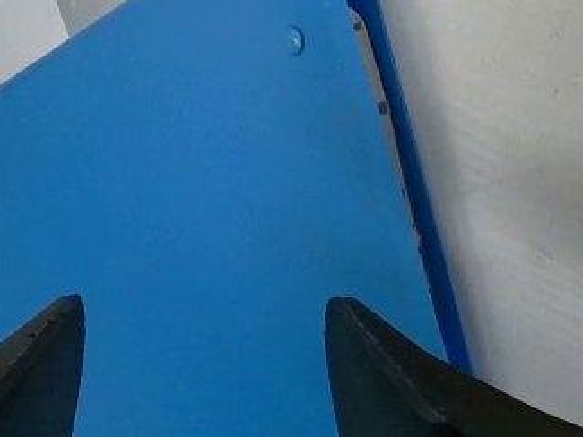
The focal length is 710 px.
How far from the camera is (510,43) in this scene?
0.18m

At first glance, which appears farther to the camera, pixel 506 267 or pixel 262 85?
pixel 262 85

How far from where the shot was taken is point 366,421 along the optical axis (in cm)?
11.5

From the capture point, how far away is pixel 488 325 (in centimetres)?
19.9

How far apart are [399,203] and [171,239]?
4.04 inches

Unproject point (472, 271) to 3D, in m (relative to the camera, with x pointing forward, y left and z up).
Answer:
(0.199, -0.049, -0.014)

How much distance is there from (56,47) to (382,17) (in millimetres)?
147

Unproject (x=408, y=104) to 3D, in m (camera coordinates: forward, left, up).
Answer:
(0.201, -0.032, 0.032)

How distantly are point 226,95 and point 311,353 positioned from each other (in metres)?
0.09

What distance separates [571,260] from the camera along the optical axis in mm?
182

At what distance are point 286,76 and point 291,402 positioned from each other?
0.11 m

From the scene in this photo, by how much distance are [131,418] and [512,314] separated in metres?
0.19

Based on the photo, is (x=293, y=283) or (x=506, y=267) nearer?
(x=506, y=267)

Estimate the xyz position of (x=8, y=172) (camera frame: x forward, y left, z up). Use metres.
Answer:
(0.330, 0.138, 0.022)

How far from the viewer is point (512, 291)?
19.3 centimetres

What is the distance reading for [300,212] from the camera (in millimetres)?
224

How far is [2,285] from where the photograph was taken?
364mm

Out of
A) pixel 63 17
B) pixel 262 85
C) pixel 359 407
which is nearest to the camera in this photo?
pixel 359 407

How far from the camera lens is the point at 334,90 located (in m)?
0.20

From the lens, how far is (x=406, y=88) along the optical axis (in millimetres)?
200

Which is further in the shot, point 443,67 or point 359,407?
point 443,67

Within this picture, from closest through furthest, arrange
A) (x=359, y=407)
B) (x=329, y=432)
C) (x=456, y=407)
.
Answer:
(x=456, y=407), (x=359, y=407), (x=329, y=432)

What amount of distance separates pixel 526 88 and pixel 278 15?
0.07 metres
